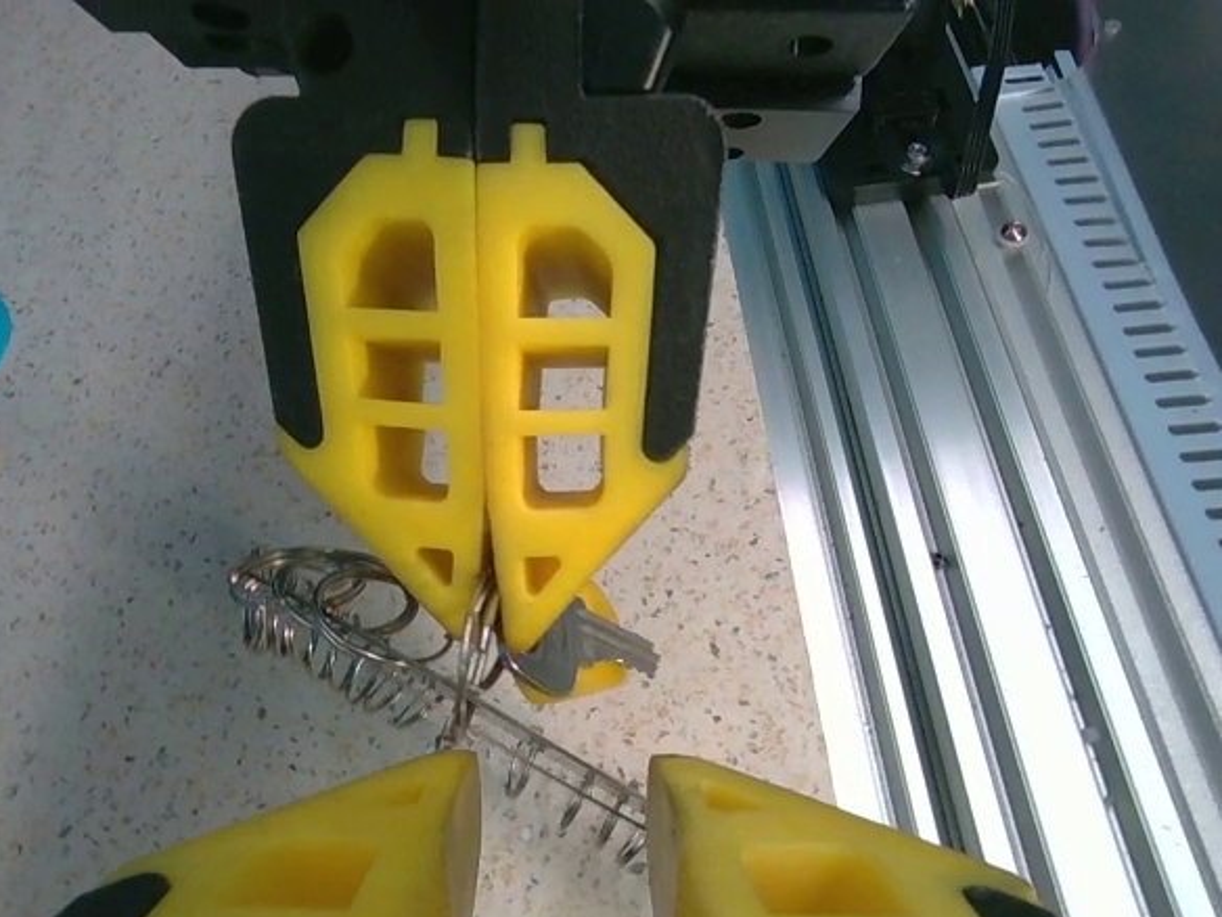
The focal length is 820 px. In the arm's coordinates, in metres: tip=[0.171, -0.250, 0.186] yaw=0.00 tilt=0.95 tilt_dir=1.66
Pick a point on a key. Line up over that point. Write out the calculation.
Key: pixel (582, 639)
Where the gripper would land: (633, 872)
Gap right in the image ≈ -0.002 m
Gap up in the image ≈ 0.030 m
Image right, in the arm's axes = (cos(yaw), sin(yaw)) = (cos(0.00), sin(0.00)) = (1.000, 0.000)
Image up, in the arm's axes = (-sin(yaw), cos(yaw)) = (0.000, 1.000)
Move = gap right × image right + gap up × image up = -0.002 × (1.000, 0.000) + 0.030 × (0.000, 1.000) = (-0.002, 0.030) m
Target = tip + move = (0.171, -0.250) + (-0.002, 0.030) = (0.169, -0.220) m
Length of the move = √((-0.002)² + 0.030²) = 0.030 m
Lined up to begin with (within 0.02 m)? 0.030 ≥ 0.02, so no
